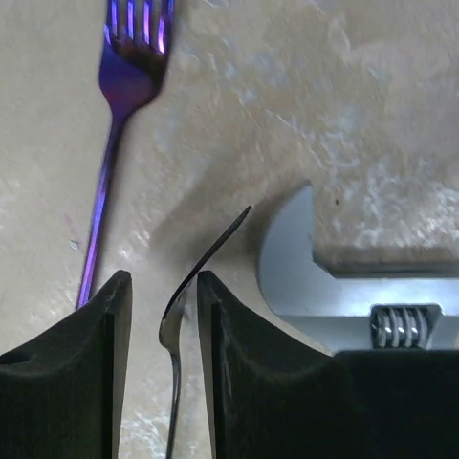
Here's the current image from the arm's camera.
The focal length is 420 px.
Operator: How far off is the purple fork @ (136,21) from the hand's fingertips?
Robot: Approximately 8.8 cm.
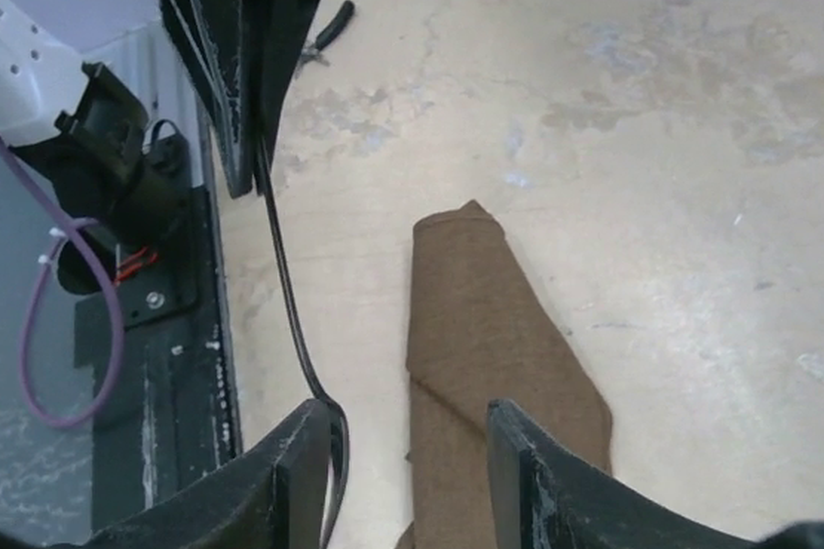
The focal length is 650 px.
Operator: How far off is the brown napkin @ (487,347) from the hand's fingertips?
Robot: Approximately 25.9 cm.
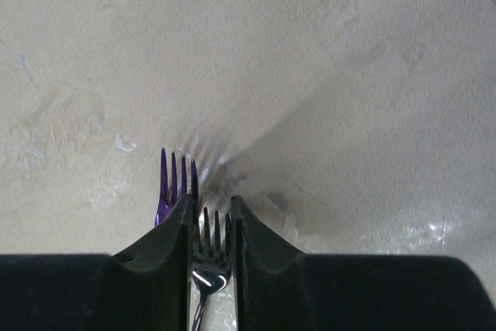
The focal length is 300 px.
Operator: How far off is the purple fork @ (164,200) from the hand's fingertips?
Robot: Approximately 3.1 cm.
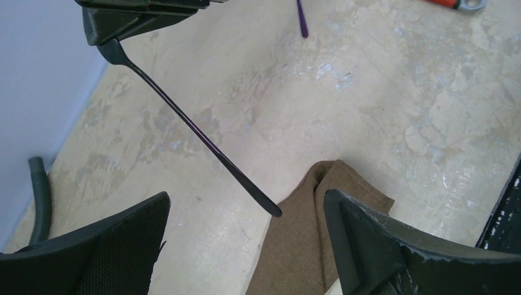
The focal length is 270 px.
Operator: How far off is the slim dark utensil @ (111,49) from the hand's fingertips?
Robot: Approximately 14.0 cm.
